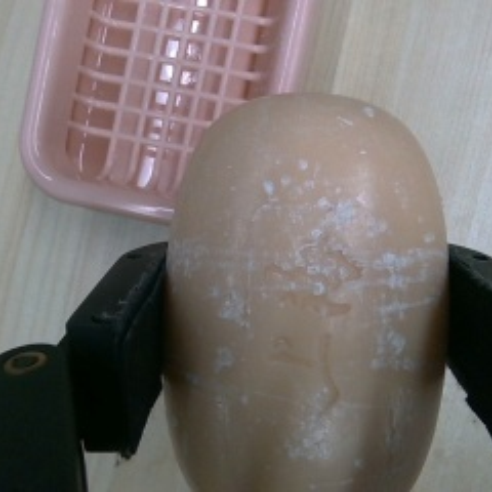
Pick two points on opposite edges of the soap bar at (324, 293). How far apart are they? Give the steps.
True size ~ 5.2 cm
Edge pixels: (167, 293), (443, 293)
Size in the image = 443 - 167 = 276 px
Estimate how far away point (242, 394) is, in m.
0.075
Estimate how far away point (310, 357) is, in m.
0.073
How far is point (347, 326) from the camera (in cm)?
7.4
